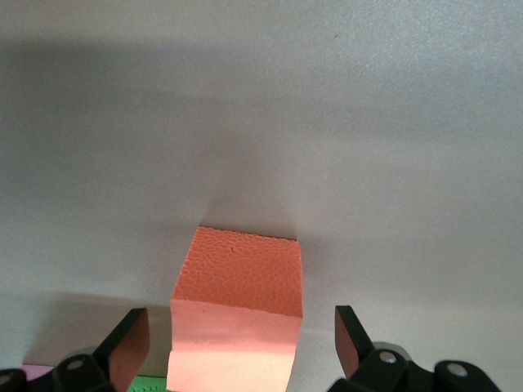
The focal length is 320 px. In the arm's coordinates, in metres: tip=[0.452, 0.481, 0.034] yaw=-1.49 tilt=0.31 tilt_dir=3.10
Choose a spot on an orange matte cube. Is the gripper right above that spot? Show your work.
Orange matte cube: pixel (237, 305)
Spot straight below the gripper: (242, 312)
Offset right in the picture ≈ 0.000 m
Offset up in the picture ≈ 0.026 m
Picture right, in the arm's axes = (cos(yaw), sin(yaw)) = (cos(-1.49), sin(-1.49)) = (0.081, -0.997)
Picture up, in the arm's axes = (-sin(yaw), cos(yaw)) = (0.997, 0.081)
Move = offset right × picture right + offset up × picture up = 0.000 × (0.081, -0.997) + 0.026 × (0.997, 0.081) = (0.026, 0.002) m
Target = tip + move = (0.452, 0.481) + (0.026, 0.002) = (0.478, 0.483) m
Length of the move = √(0.026² + 0.002²) = 0.026 m
Lined up (within 0.02 m)? 0.026 ≥ 0.02, so no
